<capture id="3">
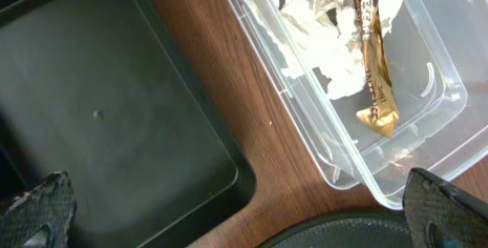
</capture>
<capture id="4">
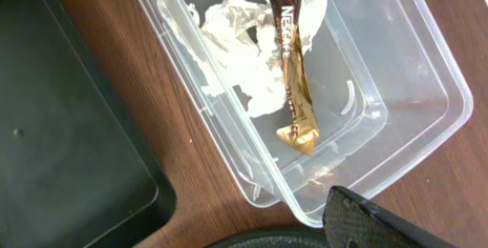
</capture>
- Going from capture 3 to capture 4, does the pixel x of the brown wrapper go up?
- no
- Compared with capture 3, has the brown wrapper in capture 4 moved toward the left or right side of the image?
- left
